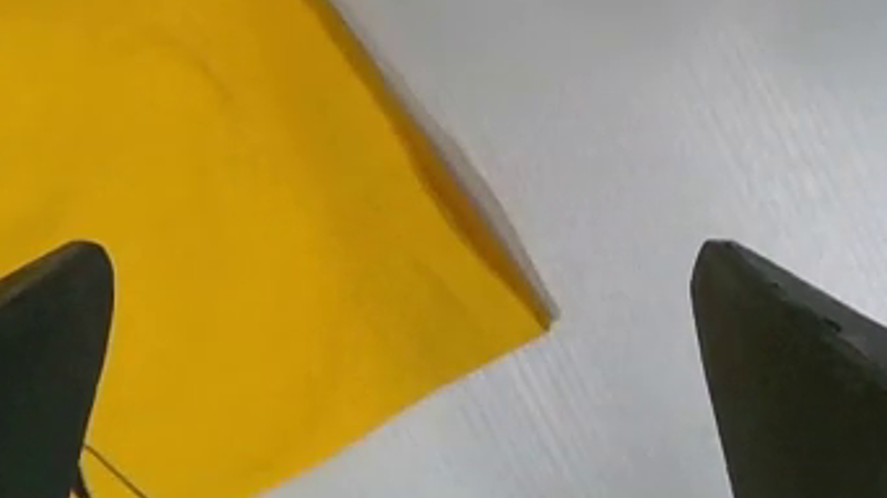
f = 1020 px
**Does the end effector need a leftward or rightward shift to align with the yellow placemat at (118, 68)?**
left

**remaining fingertip advance to the yellow placemat (m)? Digits only.**
0.131

